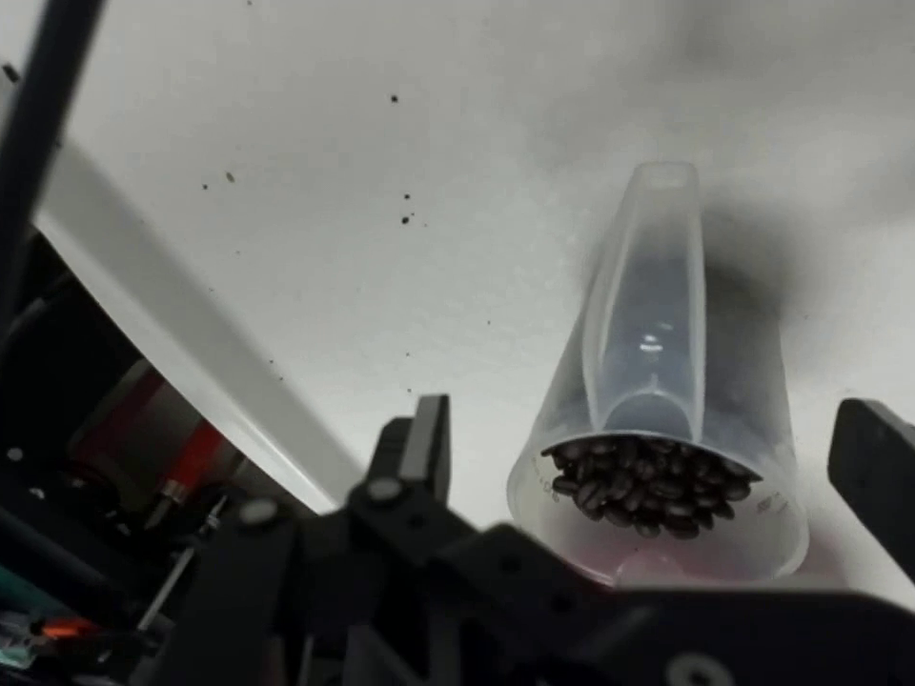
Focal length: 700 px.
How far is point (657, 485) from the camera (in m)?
0.208
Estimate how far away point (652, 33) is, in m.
0.192
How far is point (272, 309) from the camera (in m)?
0.313
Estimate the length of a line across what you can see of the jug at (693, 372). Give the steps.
True span: about 7.8 cm
Opposite edges: (546, 394), (781, 360)
Apparent span = sqrt((781 - 546)^2 + (394 - 360)^2) = 237 px
